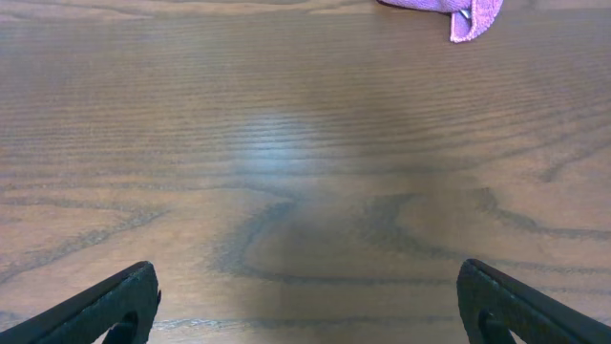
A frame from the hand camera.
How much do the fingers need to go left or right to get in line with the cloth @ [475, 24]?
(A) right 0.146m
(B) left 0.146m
A
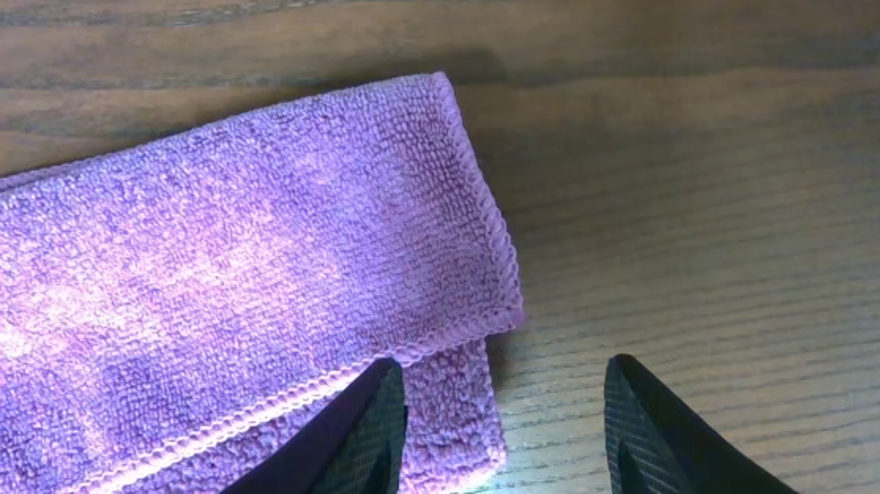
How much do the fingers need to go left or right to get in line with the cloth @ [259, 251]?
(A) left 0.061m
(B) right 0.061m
A
